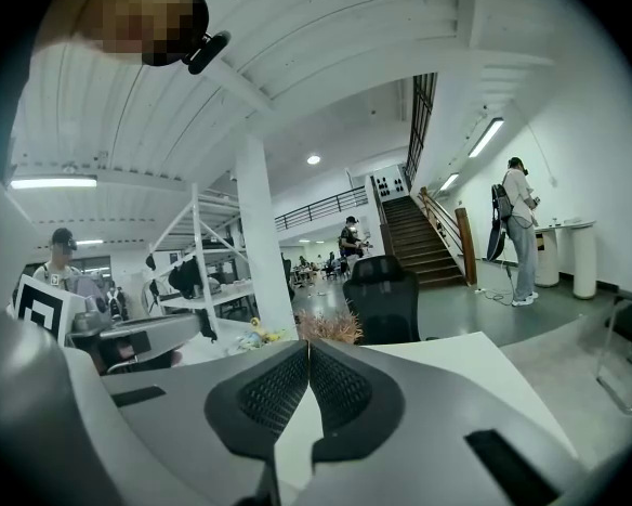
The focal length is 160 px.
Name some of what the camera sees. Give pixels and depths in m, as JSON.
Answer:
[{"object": "black chair", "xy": [386, 293], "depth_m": 1.014}]

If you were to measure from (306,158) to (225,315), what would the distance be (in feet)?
20.21

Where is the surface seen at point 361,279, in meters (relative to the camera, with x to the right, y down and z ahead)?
(0.315, 0.177, 1.088)

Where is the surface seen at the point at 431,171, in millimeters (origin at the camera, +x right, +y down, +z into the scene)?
(2900, -2056, 3415)

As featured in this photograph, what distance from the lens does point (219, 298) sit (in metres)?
1.24

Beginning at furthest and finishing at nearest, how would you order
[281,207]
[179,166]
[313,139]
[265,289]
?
[281,207] → [313,139] → [179,166] → [265,289]

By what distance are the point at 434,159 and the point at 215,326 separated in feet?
15.16

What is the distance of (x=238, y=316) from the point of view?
124.19 inches

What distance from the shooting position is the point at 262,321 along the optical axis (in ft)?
4.59

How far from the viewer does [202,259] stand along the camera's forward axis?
108.1cm

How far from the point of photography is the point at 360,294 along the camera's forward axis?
1.08 m

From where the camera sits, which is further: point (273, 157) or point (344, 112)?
point (273, 157)

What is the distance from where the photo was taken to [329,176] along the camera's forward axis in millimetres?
6614

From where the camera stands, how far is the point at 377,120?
4.60 m

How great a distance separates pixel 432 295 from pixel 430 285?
32.2cm

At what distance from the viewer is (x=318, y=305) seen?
326.7cm

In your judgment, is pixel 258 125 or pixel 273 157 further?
pixel 273 157

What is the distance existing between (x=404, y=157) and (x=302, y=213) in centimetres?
482.4
